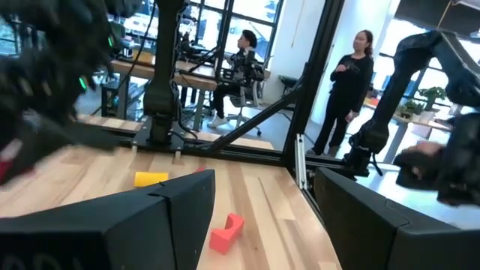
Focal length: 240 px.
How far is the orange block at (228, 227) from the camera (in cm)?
38.3
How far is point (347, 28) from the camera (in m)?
4.163
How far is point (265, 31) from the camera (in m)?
4.821
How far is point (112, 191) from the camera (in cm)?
45.1
